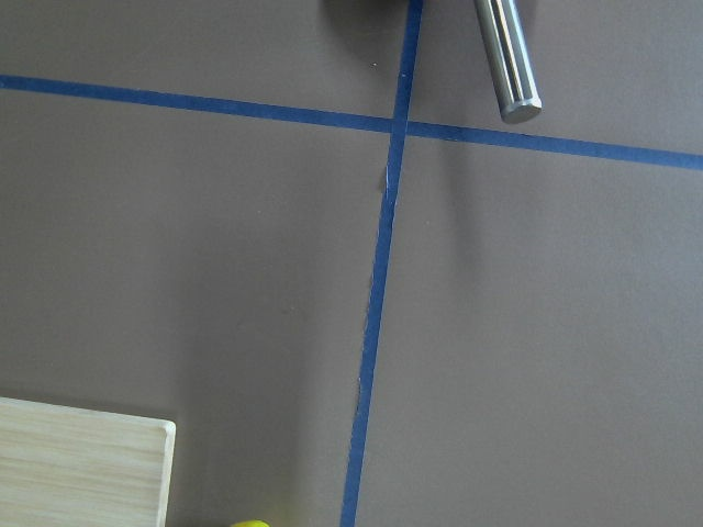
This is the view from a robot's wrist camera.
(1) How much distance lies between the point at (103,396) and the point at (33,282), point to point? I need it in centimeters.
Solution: 9.7 cm
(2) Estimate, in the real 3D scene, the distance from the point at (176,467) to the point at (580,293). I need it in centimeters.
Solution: 31.0 cm
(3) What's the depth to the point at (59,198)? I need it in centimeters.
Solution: 36.6 cm
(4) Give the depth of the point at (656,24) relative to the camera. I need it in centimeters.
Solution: 35.8 cm
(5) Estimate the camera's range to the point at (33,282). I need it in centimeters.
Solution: 36.6 cm
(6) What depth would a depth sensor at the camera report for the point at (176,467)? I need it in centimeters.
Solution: 36.0 cm
